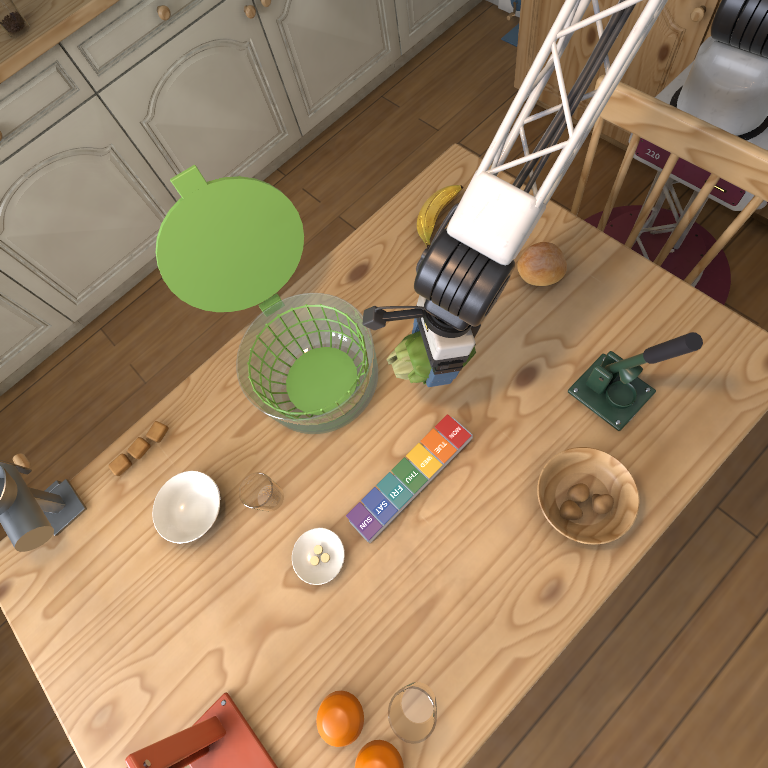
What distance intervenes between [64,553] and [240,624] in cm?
37.0

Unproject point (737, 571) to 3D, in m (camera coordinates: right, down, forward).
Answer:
(0.976, 0.518, 1.424)

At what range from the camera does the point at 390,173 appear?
7.131 ft

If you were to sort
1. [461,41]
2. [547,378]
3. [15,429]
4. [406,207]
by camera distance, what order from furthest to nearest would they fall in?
[461,41]
[15,429]
[406,207]
[547,378]

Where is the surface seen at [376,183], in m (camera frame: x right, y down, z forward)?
(-0.031, -0.841, 2.164)

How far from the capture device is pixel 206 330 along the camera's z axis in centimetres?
200.9

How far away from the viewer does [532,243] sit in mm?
1040

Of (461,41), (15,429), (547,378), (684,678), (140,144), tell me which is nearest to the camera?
(547,378)

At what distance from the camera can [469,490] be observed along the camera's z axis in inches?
34.32

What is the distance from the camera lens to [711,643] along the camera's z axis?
137.0 cm

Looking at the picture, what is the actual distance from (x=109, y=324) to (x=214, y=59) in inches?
42.20

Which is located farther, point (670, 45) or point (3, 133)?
point (670, 45)

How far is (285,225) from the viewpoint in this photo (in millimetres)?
827

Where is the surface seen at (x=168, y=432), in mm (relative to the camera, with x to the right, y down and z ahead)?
(-419, 94, 1003)

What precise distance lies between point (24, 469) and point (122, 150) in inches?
47.67

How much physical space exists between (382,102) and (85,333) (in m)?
1.63

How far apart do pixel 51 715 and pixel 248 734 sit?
1.21 meters

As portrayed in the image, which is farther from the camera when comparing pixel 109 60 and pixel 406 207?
pixel 109 60

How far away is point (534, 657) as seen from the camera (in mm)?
764

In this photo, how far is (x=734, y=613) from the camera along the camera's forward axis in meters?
1.39

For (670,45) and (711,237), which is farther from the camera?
(711,237)

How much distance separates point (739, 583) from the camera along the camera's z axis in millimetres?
1412

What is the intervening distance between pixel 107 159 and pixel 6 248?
1.408 feet
